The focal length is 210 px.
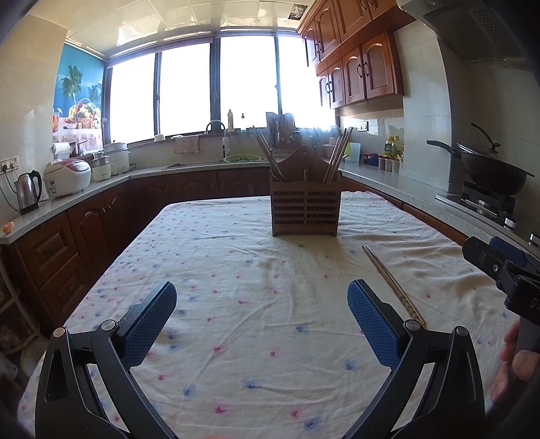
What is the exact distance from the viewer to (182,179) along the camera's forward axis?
1.41 meters

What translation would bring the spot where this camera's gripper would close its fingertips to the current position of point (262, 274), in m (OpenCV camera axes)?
(0.005, 0.045, 0.182)

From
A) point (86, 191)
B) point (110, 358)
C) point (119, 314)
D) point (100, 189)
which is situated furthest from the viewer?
point (100, 189)

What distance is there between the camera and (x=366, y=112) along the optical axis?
1.48 metres

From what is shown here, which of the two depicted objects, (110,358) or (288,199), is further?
(288,199)

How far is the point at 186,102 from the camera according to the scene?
1.85 meters

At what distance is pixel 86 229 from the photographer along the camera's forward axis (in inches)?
33.80

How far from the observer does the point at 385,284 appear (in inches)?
10.36

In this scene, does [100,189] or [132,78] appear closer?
[100,189]

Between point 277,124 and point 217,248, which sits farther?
point 277,124

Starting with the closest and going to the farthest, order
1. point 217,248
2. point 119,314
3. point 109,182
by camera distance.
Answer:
point 119,314 → point 217,248 → point 109,182

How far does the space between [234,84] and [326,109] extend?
0.97m

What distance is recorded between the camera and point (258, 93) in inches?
73.74

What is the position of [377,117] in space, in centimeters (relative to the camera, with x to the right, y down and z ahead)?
(95.3, -84.4, 134.5)

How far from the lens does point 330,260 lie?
1.117 feet

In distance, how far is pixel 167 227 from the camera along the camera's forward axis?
0.50 metres

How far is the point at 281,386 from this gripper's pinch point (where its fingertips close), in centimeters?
11.5

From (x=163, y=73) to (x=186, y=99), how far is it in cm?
47.1

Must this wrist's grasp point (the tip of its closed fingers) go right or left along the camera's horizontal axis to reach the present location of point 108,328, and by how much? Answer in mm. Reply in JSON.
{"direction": "left", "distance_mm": 57}

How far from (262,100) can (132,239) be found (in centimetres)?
179.9

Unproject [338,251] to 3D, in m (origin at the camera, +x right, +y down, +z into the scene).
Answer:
(0.146, 0.056, 0.366)

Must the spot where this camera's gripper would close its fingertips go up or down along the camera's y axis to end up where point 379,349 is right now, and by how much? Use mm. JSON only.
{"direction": "down", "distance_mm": 17}

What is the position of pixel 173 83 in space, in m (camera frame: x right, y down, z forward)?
(-0.925, -1.486, 1.747)

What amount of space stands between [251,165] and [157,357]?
53.71 inches

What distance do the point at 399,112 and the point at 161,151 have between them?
2.09m

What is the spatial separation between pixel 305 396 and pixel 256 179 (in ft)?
4.60

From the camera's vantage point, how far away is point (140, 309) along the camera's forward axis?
0.236 ft
